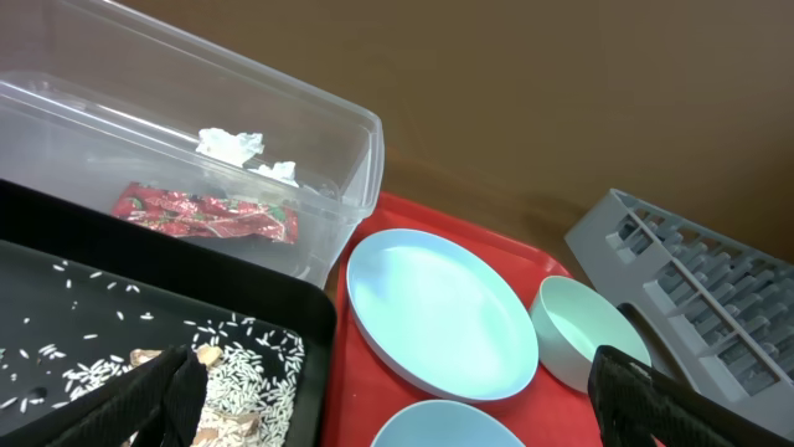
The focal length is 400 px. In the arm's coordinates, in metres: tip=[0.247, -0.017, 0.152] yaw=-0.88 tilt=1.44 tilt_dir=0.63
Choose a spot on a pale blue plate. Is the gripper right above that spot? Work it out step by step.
Pale blue plate: at (442, 317)
Going straight down, the gripper lands: below the image
Offset right in the image ~ 0.117 m
Offset up in the image ~ 0.194 m
Image right, in the arm's axes = (cos(yaw), sin(yaw)) = (cos(-0.88), sin(-0.88)) = (0.637, -0.771)
Image up, in the arm's axes = (-sin(yaw), cos(yaw)) = (0.771, 0.637)
Move = offset right * image right + offset up * image up = 0.117 * (0.637, -0.771) + 0.194 * (0.771, 0.637) = (0.224, 0.033) m
Target = tip + move = (0.247, -0.017) + (0.224, 0.033) = (0.471, 0.016) m
Length of the move = sqrt(0.224**2 + 0.033**2) = 0.226 m
Lined up (within 0.02 m)? 0.226 >= 0.02, so no
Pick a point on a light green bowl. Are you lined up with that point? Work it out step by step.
Light green bowl: at (579, 323)
Going straight down, the gripper lands: below the image
Offset right in the image ~ 0.282 m
Offset up in the image ~ 0.236 m
Image right, in the arm's axes = (cos(yaw), sin(yaw)) = (cos(-0.88), sin(-0.88)) = (0.637, -0.771)
Image up, in the arm's axes = (-sin(yaw), cos(yaw)) = (0.771, 0.637)
Move = offset right * image right + offset up * image up = 0.282 * (0.637, -0.771) + 0.236 * (0.771, 0.637) = (0.362, -0.067) m
Target = tip + move = (0.247, -0.017) + (0.362, -0.067) = (0.609, -0.084) m
Length of the move = sqrt(0.362**2 + (-0.067)**2) = 0.368 m
Lined up (within 0.02 m)? 0.368 >= 0.02, so no
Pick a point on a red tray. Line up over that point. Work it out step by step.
Red tray: at (547, 415)
Going straight down, the gripper lands: below the image
Offset right in the image ~ 0.209 m
Offset up in the image ~ 0.123 m
Image right, in the arm's axes = (cos(yaw), sin(yaw)) = (cos(-0.88), sin(-0.88)) = (0.637, -0.771)
Image up, in the arm's axes = (-sin(yaw), cos(yaw)) = (0.771, 0.637)
Move = offset right * image right + offset up * image up = 0.209 * (0.637, -0.771) + 0.123 * (0.771, 0.637) = (0.228, -0.083) m
Target = tip + move = (0.247, -0.017) + (0.228, -0.083) = (0.475, -0.100) m
Length of the move = sqrt(0.228**2 + (-0.083)**2) = 0.243 m
Lined up already (within 0.02 m)? 0.243 >= 0.02, so no
